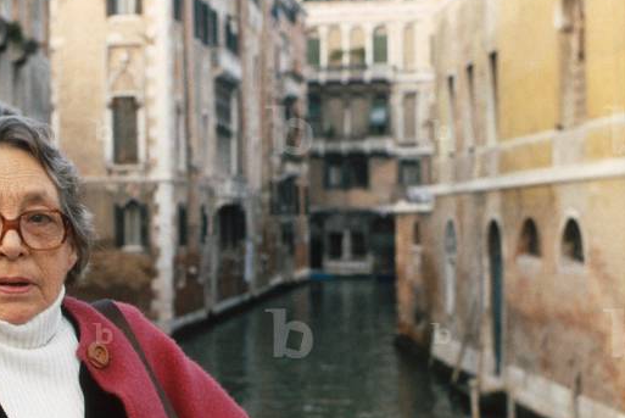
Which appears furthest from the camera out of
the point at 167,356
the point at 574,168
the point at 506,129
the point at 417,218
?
the point at 417,218

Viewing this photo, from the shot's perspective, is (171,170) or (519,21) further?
(171,170)

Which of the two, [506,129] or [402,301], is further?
[402,301]

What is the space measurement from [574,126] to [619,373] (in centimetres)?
318

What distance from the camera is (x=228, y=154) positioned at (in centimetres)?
3339

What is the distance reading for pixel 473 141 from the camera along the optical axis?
19.4 m

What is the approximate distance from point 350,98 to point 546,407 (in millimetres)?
35142

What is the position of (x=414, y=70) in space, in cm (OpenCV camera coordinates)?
(421, -575, 4933)

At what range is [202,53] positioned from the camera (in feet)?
95.7

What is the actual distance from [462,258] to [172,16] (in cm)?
961

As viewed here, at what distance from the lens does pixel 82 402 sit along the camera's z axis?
1813 mm

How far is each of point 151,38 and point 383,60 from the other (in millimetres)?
25811

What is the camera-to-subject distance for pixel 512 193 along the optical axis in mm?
17009

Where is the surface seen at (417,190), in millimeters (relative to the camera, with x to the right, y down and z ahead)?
(3603, -625, 41084)

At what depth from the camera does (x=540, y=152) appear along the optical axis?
15686mm

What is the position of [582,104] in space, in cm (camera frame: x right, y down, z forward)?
(324, -125, 1449)

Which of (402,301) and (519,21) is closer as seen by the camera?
(519,21)

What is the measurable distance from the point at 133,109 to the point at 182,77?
1859mm

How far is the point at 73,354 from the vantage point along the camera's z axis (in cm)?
187

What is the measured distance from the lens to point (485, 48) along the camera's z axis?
18.6 metres

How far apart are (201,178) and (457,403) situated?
12.3 metres

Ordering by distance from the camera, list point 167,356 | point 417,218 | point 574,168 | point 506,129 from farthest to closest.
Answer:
point 417,218
point 506,129
point 574,168
point 167,356

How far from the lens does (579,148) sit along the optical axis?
46.4ft
